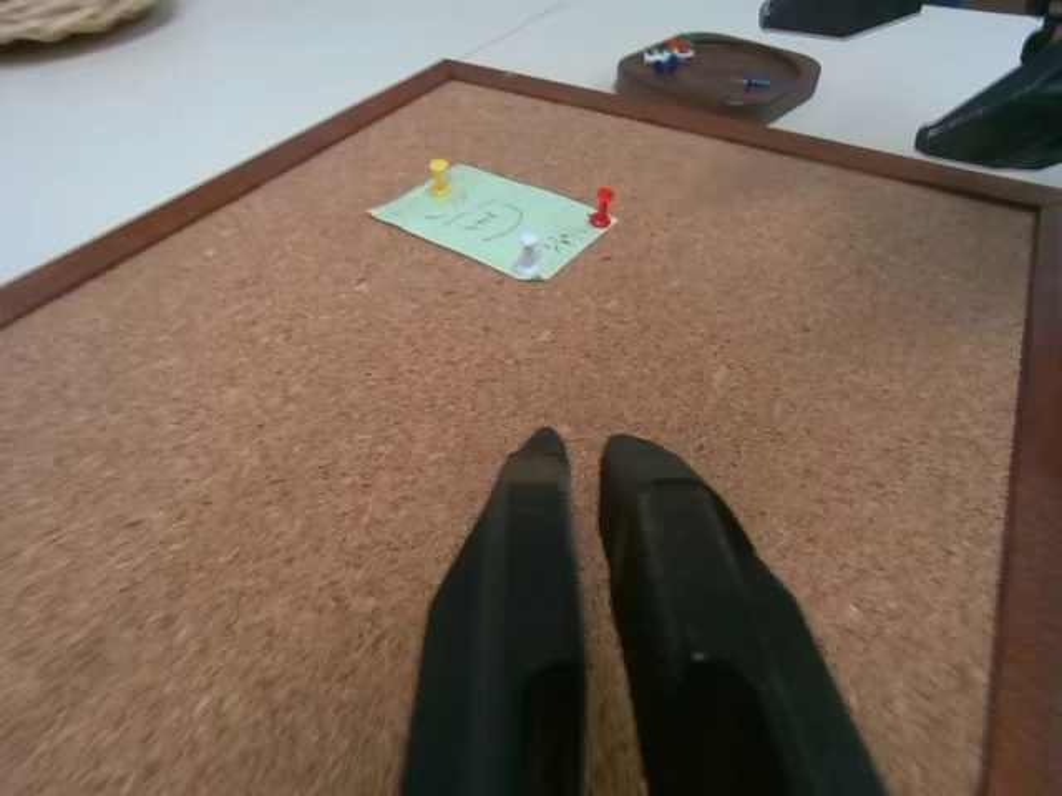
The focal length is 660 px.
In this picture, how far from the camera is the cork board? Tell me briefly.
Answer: I'd say 155 mm.
